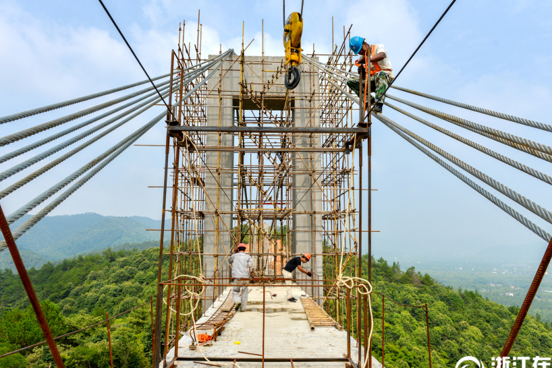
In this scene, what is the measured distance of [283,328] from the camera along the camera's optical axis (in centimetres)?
618

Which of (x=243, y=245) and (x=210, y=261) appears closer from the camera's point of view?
(x=243, y=245)

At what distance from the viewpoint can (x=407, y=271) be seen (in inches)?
1585

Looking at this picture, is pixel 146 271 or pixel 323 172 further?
pixel 146 271

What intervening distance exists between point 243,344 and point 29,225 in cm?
378

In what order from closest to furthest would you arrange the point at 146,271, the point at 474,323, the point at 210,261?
1. the point at 210,261
2. the point at 474,323
3. the point at 146,271

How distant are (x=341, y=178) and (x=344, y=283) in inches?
408

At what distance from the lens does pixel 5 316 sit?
1106 inches

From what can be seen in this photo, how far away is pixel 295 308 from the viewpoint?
320 inches

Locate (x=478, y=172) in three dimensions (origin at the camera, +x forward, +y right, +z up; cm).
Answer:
(282, 176, 10)

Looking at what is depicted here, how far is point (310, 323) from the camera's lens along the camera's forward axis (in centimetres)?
632

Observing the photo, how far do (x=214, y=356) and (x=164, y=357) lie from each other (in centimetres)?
70

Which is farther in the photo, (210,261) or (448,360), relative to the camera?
(448,360)

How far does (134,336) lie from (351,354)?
2488cm

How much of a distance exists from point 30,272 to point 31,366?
40062 millimetres

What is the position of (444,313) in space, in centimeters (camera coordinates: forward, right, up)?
(3062, 1608, -1233)

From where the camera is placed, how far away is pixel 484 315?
3154 centimetres

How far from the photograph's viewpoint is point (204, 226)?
44.7 ft

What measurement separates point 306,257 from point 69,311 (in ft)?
132

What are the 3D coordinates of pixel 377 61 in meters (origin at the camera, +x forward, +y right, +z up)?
(4.98, 1.55, 1.87)

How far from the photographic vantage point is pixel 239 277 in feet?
23.6

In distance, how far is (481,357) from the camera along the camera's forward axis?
25.2m

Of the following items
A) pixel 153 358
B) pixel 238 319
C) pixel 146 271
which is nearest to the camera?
pixel 153 358
